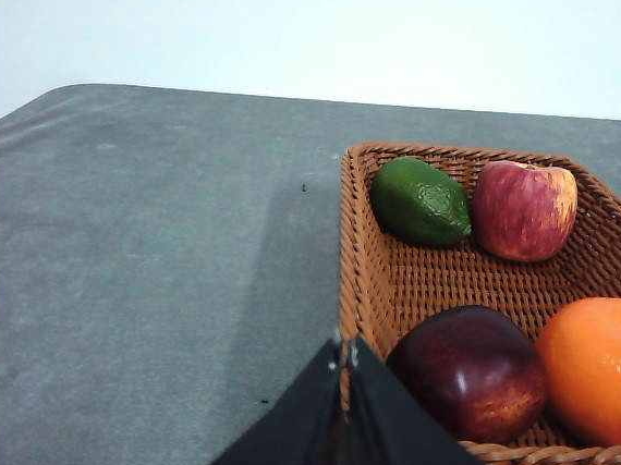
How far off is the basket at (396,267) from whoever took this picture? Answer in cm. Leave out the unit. 35.0
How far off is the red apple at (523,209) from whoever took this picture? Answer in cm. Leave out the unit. 33.0
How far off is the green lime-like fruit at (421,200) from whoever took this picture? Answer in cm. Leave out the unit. 34.9
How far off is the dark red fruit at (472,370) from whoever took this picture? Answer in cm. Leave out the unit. 19.9
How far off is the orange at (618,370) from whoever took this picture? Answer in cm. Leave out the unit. 20.6
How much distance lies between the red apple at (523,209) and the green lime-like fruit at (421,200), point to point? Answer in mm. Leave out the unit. 68
